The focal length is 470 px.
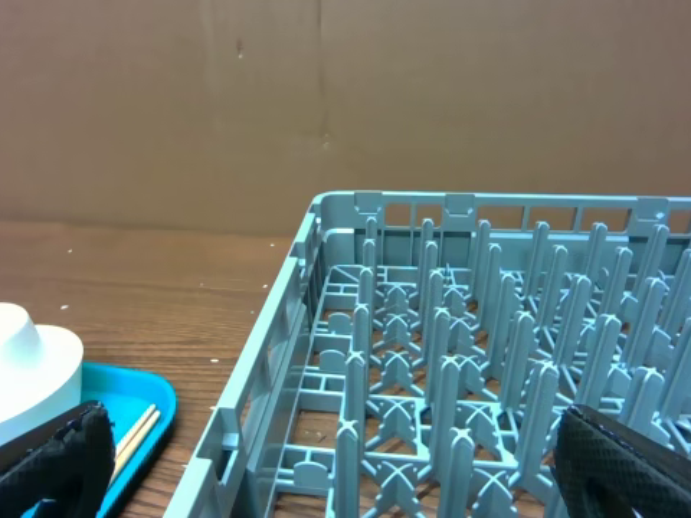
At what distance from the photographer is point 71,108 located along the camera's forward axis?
633mm

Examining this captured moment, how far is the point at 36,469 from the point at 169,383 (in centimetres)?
30.4

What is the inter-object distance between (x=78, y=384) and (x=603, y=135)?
58.0 cm

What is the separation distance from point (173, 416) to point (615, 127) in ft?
1.782

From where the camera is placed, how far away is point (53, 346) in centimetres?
33.2

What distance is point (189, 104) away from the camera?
0.602 metres

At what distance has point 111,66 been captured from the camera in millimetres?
598

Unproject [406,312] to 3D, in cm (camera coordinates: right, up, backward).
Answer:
(5.8, -5.2, -45.1)

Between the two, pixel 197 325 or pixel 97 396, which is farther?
pixel 197 325

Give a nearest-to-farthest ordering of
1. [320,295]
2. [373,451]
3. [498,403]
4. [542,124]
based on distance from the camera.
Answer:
[373,451]
[498,403]
[320,295]
[542,124]

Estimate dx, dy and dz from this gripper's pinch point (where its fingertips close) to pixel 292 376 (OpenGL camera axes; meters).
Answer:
(-0.034, -0.047, -0.231)

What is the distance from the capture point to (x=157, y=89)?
0.601 m

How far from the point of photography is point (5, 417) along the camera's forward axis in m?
0.281

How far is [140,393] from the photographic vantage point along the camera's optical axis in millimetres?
360

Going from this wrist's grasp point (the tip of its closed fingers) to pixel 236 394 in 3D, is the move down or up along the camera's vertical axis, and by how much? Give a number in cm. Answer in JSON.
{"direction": "down", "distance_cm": 3.0}

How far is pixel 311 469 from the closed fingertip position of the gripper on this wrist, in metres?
0.202

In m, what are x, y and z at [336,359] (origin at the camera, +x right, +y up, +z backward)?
(-0.008, -0.080, -0.375)

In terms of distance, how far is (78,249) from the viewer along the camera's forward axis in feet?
2.059

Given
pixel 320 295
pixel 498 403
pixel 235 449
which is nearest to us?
pixel 235 449

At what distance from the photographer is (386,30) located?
0.528m

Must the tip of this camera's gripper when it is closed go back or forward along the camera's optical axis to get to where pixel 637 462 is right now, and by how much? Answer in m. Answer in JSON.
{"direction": "back", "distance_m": 0.023}

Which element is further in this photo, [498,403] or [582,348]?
[582,348]

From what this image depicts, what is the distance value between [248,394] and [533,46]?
1.589 ft

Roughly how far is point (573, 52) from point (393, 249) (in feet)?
0.952

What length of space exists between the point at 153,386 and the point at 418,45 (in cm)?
44.7

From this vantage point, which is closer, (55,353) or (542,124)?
(55,353)

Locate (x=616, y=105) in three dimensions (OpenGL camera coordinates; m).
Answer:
(0.303, 0.171, -0.525)
